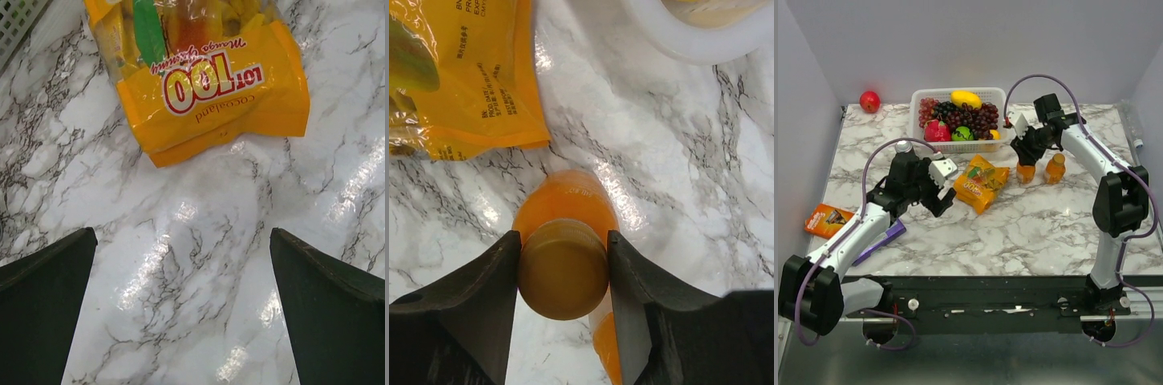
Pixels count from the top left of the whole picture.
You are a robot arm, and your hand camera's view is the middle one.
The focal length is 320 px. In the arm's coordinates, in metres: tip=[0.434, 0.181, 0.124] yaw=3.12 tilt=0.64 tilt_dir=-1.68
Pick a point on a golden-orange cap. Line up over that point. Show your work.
Golden-orange cap: pixel (562, 272)
Spot straight below the gripper: (563, 238)
Gap right in the picture ≈ -0.001 m
Gap up in the picture ≈ -0.005 m
Picture right, in the arm's axes = (cos(yaw), sin(yaw)) = (cos(3.12), sin(3.12)) = (-1.000, 0.022)
Picture up, in the arm's axes = (-sin(yaw), cos(yaw)) = (-0.022, -1.000)
Move = gap right × picture right + gap up × picture up = -0.001 × (-1.000, 0.022) + (-0.005) × (-0.022, -1.000) = (0.001, 0.005) m
Goal = tip + move = (0.434, 0.181) + (0.001, 0.005) = (0.435, 0.186) m
Length of the move = √(0.001² + 0.005²) = 0.005 m
Lined up before the move (within 0.02 m)? 0.005 < 0.02, so yes
